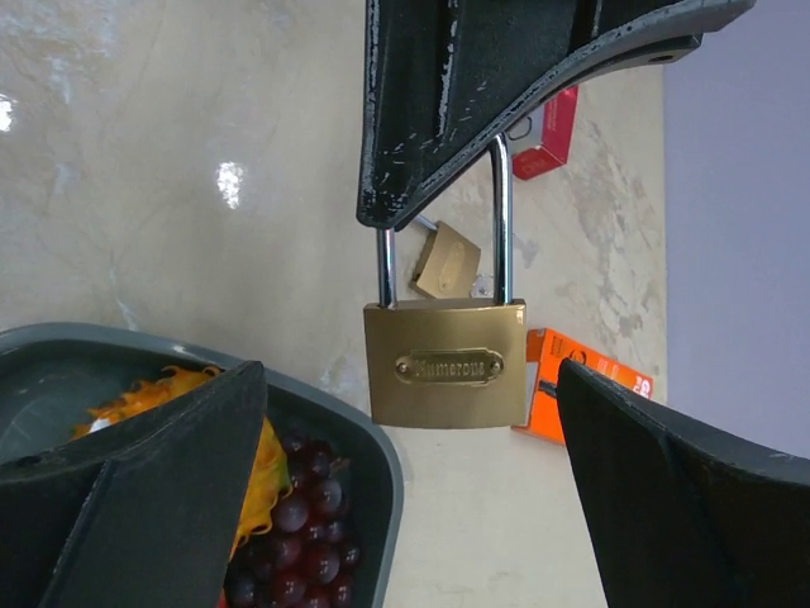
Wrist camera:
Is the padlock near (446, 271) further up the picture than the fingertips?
yes

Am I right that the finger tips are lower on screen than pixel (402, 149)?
yes

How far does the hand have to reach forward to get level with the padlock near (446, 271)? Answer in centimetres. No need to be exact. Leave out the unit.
21

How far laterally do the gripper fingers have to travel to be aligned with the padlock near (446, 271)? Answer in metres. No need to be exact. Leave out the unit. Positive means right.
0.03

